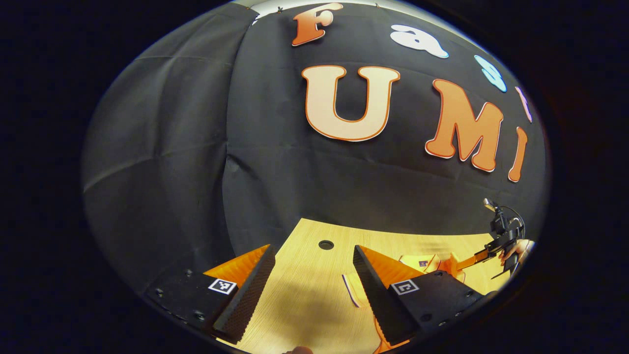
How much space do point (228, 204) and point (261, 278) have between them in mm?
530

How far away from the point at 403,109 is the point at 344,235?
57.7 cm

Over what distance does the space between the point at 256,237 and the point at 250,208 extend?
16.6 centimetres

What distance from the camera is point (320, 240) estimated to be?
0.568 metres

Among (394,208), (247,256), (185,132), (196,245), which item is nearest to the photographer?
(247,256)

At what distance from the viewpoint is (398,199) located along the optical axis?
1.766 feet

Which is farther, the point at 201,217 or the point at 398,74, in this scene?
the point at 201,217

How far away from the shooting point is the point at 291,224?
659mm

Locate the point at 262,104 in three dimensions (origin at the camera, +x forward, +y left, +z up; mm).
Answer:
(487, 191, 310)

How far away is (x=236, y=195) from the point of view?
54.7cm

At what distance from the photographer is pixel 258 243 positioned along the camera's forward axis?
63.0 centimetres

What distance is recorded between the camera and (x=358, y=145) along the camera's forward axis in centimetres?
50.6

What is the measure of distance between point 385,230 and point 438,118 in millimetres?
553

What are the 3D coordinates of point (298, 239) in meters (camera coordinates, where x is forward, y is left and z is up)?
(0.566, 0.063, -0.257)

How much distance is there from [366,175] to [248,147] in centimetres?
43.6

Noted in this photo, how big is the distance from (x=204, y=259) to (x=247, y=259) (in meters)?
0.545

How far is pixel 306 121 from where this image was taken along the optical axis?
0.536m

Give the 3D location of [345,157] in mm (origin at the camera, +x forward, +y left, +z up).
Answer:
(537, -108, 93)

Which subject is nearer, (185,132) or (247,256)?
(247,256)

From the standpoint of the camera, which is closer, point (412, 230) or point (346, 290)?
point (346, 290)

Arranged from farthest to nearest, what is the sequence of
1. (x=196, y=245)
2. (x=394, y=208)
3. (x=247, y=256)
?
(x=394, y=208) → (x=196, y=245) → (x=247, y=256)

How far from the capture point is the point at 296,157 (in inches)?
23.04

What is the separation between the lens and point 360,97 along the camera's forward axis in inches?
17.36
